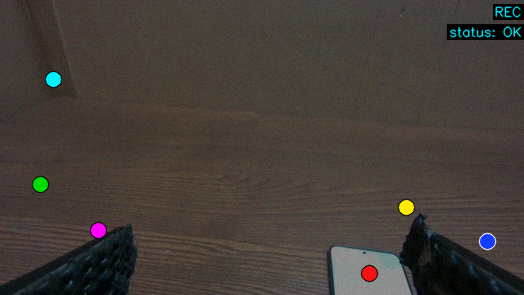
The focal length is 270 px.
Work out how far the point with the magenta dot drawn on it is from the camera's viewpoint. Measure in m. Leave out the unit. 0.304
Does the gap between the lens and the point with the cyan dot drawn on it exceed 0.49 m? yes
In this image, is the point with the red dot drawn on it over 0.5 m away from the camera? no
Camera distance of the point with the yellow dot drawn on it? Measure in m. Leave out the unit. 0.360
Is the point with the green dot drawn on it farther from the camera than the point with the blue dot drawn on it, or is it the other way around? point with the green dot drawn on it
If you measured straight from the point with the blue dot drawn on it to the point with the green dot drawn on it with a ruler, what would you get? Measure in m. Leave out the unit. 0.585
